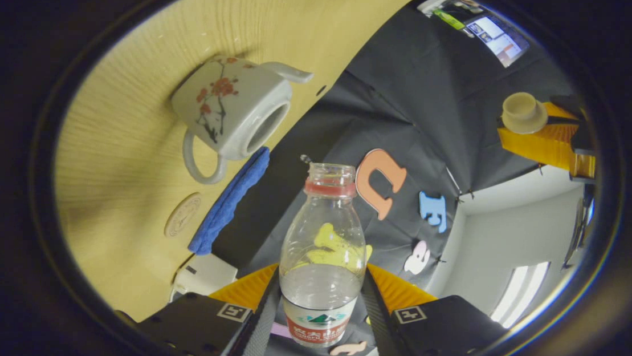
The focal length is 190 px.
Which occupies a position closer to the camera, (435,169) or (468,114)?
(468,114)

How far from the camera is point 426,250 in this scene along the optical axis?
0.983 m

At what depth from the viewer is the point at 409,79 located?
2.209 feet

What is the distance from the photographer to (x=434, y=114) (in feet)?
2.598

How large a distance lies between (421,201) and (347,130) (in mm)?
688

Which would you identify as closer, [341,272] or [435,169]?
[341,272]

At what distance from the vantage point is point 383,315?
0.062 metres

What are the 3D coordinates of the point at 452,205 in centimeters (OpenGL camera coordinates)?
(115.1, -25.4, -121.5)

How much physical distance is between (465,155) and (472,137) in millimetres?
205

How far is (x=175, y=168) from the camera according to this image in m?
0.162

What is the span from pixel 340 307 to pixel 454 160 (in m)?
1.359

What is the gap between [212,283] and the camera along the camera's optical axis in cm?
37.9

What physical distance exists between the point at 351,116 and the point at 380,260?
848mm

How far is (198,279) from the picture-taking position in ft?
1.147

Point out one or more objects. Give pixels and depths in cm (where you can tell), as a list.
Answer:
- teapot (232,112)
- coaster (182,215): 22.1 cm
- lid (521,112)
- blue towel (229,201): 39.1 cm
- water bottle (322,260)
- wooden table (130,89)

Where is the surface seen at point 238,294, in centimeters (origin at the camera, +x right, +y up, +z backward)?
(-4.8, -7.8, -8.1)

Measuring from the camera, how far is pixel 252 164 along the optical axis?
471 millimetres

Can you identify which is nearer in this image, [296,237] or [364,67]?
[296,237]
